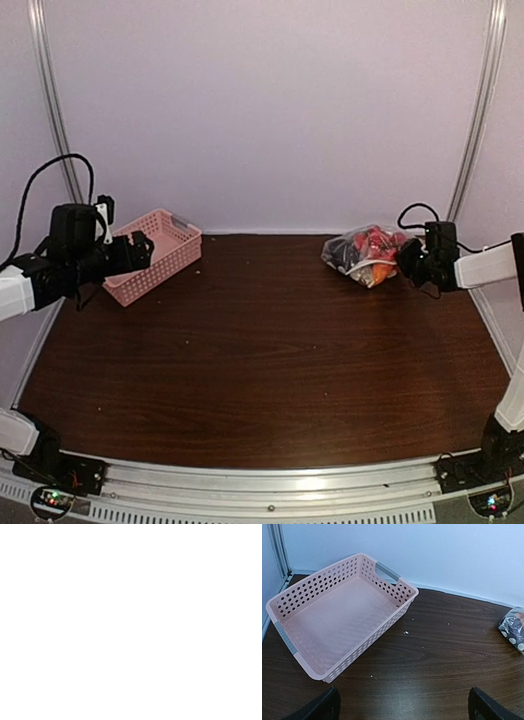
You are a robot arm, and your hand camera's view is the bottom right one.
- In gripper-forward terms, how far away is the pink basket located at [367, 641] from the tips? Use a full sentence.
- Along the tool axis, the pink basket located at [367, 641] sits beyond the tool tip by 172 mm.
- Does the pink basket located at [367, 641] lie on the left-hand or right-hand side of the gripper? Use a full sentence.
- To bring the tool in line with the pink basket located at [367, 641], nudge it left.
